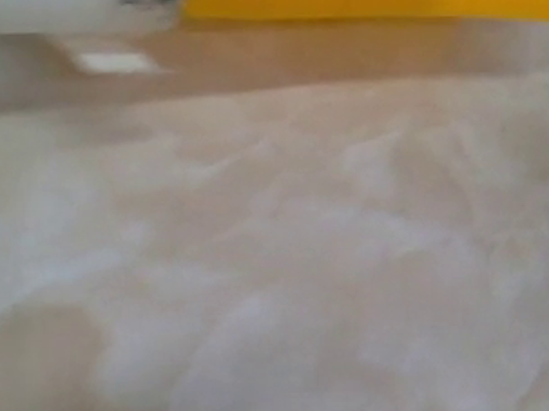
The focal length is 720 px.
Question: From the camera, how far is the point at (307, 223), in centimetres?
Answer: 15.0cm

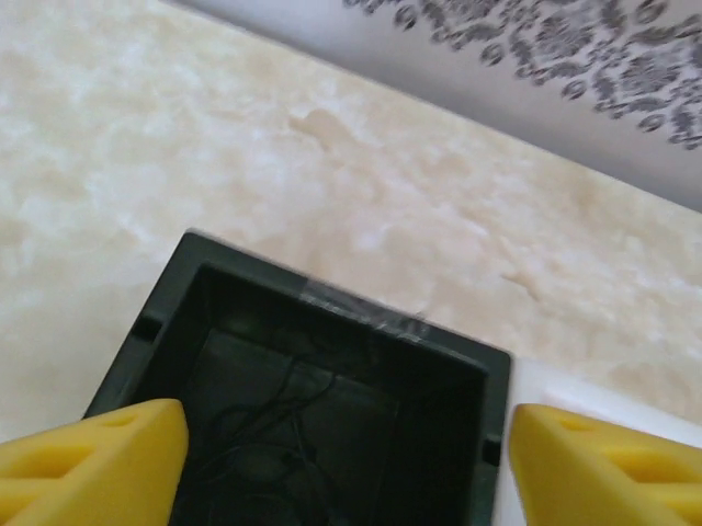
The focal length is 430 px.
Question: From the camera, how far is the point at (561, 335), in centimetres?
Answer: 25.3cm

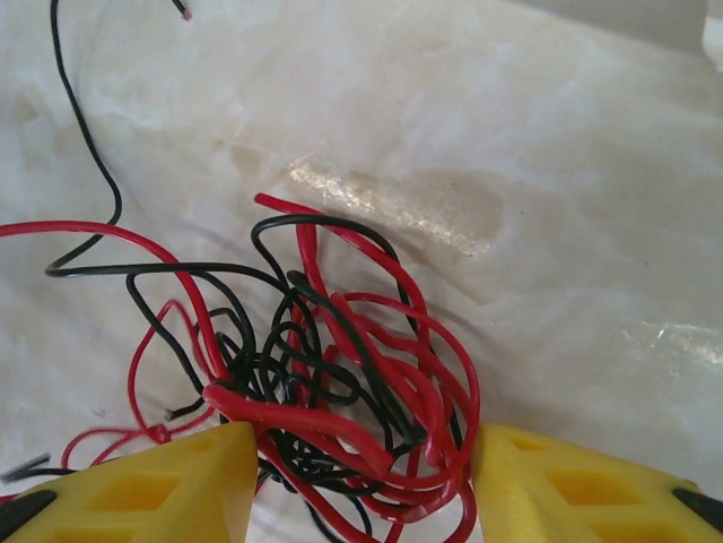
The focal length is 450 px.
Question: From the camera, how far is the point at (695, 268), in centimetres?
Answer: 8.8cm

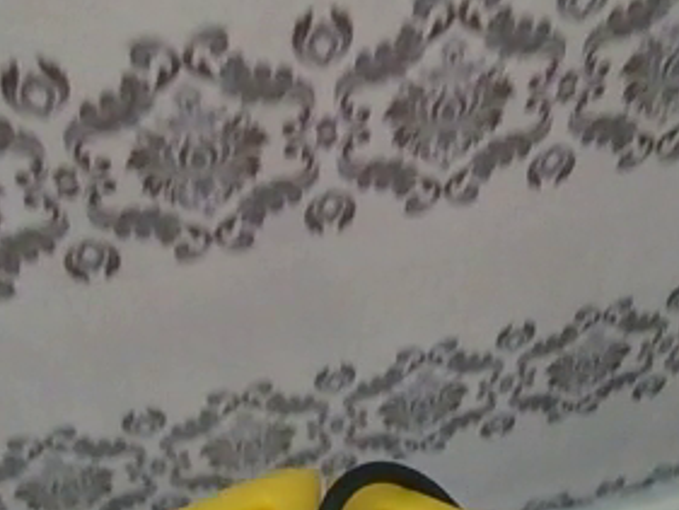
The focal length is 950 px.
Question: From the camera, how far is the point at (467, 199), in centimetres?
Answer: 25.0cm

